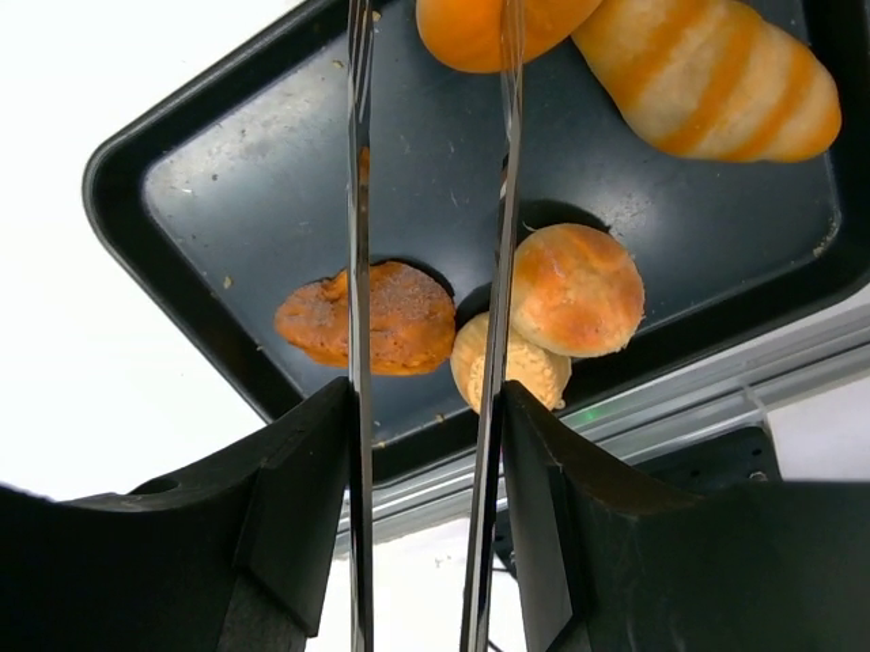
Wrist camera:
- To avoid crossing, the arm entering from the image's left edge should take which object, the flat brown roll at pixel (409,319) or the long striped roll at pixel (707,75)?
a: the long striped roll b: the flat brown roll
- b
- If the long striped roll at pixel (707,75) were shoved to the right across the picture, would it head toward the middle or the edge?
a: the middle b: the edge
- b
